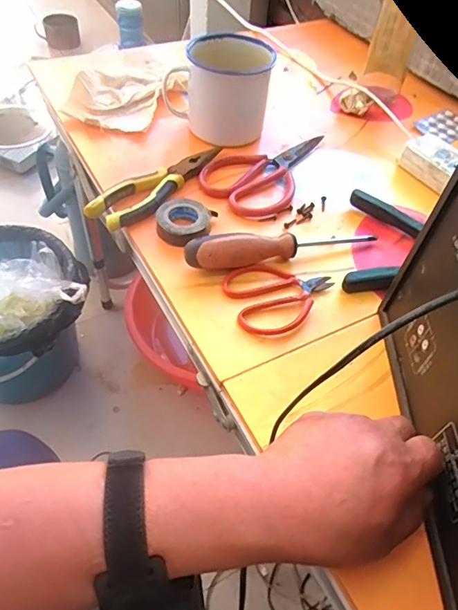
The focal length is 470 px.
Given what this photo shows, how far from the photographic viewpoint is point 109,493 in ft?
0.824

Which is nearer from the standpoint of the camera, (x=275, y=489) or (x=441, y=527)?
(x=275, y=489)

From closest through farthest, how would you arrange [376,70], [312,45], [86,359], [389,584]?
1. [389,584]
2. [376,70]
3. [312,45]
4. [86,359]

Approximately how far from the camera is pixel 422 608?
0.976ft

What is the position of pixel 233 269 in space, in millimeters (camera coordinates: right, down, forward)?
(4, -34, 450)

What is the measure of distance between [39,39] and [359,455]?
6.272ft

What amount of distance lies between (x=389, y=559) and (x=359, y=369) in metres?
0.143

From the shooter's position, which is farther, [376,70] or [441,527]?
[376,70]

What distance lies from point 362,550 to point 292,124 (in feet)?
1.710

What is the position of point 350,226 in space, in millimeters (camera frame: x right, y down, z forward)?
(133, -86, 518)

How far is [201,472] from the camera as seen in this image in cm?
27.0

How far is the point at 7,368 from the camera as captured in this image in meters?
0.794

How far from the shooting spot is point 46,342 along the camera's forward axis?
2.535ft

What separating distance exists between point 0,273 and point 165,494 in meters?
0.701

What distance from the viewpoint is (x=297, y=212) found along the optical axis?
52.0 cm

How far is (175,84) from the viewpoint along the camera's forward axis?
64.1 cm

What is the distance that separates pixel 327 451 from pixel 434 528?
0.336ft

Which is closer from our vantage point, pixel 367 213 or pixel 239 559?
pixel 239 559

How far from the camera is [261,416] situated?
36.8 centimetres

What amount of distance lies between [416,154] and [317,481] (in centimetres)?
44.6

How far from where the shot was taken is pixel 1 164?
4.389ft

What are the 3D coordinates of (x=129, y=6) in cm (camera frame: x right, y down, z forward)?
(-19.6, -58.5, 92.5)

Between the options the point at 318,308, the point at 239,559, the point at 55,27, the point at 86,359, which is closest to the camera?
the point at 239,559
